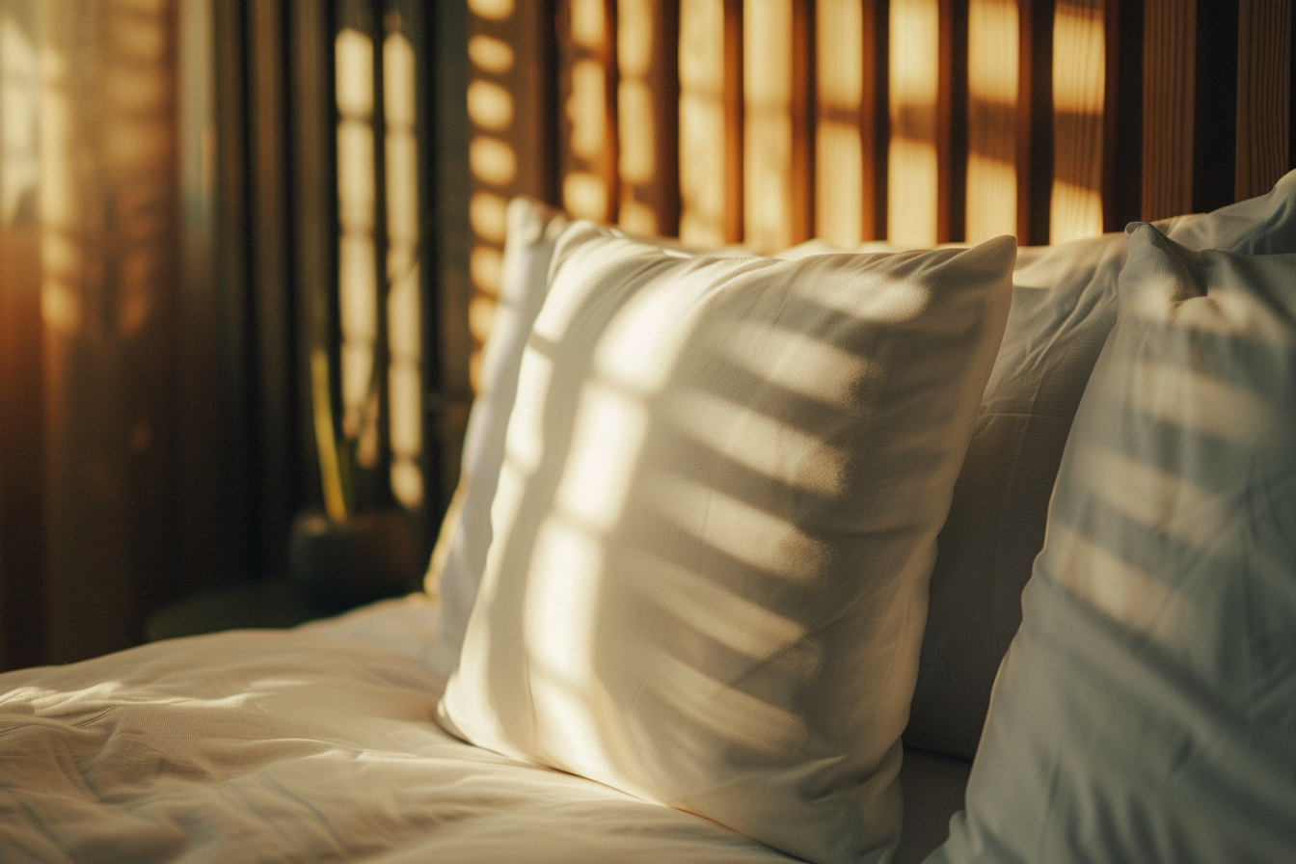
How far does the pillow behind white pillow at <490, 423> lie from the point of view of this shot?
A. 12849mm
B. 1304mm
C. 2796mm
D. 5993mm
B

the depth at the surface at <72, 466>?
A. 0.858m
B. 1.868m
B

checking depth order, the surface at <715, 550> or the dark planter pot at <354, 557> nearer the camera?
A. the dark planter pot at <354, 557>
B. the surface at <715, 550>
B

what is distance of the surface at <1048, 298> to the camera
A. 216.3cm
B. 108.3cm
B

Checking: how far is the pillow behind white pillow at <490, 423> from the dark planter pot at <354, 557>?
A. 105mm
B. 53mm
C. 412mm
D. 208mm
C

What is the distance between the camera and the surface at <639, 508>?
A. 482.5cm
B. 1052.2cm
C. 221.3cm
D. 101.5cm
D

